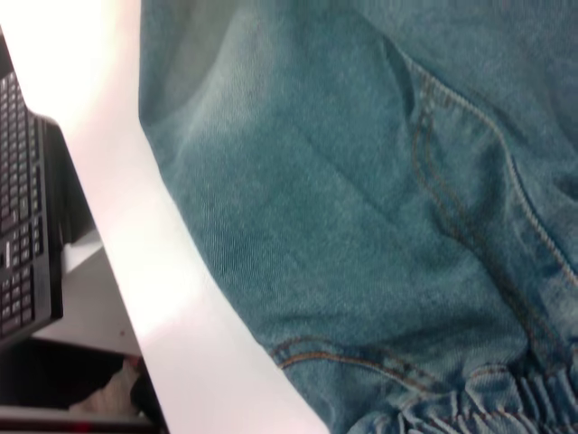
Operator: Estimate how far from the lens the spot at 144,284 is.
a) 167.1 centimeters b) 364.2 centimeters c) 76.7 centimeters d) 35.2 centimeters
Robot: d
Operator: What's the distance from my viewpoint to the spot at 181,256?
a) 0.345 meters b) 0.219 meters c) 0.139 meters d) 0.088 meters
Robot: a
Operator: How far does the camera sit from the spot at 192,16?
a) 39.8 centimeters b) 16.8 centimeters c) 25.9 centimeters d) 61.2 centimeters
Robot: a
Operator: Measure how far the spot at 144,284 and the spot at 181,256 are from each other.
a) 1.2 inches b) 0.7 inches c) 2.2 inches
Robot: a
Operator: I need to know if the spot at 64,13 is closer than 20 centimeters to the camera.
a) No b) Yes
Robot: a
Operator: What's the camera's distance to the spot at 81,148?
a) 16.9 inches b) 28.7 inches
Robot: a
